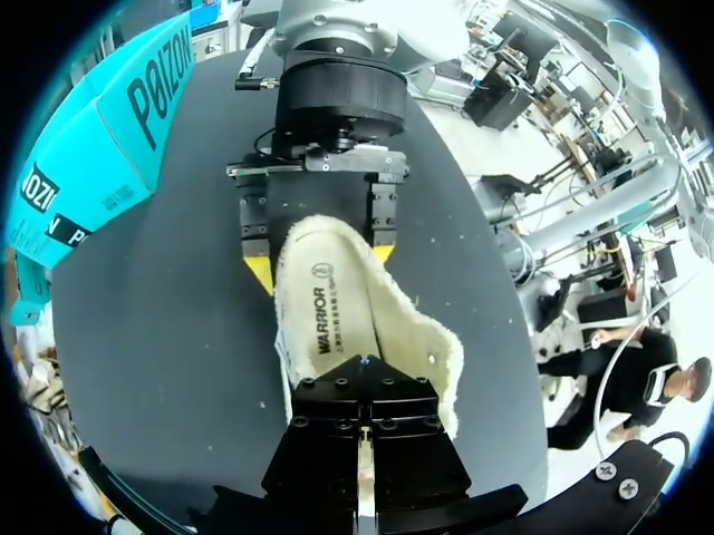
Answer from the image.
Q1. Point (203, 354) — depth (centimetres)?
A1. Around 16.7 cm

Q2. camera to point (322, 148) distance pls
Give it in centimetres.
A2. Around 13.9 cm

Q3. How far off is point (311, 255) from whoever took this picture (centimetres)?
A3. Around 18.1 cm

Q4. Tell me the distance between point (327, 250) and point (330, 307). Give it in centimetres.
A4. Around 4.5 cm

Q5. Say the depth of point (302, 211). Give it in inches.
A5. Around 8.8 in

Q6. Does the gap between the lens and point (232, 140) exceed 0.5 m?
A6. No

